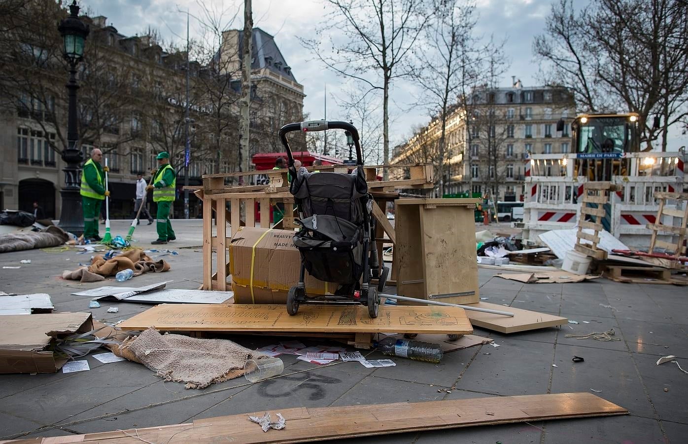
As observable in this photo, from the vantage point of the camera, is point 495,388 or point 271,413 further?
point 495,388

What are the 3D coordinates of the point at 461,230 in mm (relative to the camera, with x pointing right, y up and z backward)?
(1208, -84, -4762)

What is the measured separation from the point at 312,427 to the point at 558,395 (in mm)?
1507

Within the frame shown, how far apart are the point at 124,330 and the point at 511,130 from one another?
3087 inches

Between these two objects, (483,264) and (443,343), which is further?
(483,264)

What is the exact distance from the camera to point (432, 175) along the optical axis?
443 centimetres

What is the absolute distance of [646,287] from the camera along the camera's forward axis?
6.95 meters

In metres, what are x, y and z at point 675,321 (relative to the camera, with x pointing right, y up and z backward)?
(3.43, -1.03, -4.78)

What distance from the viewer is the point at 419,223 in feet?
16.7

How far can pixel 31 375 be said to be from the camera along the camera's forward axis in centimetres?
298

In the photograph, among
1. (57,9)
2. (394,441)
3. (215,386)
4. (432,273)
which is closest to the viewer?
(394,441)

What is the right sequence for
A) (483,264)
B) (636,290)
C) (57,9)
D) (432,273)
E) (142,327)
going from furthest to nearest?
(57,9)
(483,264)
(636,290)
(432,273)
(142,327)

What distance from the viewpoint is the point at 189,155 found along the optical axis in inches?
1423

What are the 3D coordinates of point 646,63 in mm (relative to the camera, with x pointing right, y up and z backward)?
(14488, 7580, -22078)

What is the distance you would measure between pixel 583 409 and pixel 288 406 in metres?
1.63

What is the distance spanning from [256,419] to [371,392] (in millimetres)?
770

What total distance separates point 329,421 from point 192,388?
0.99m

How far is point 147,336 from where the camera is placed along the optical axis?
335 cm

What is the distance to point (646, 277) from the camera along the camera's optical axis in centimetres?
773

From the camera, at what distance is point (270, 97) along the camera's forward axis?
36688 millimetres

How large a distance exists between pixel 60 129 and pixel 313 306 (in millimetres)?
37322

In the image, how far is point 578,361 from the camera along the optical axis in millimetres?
3436

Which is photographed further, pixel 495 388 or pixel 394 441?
pixel 495 388
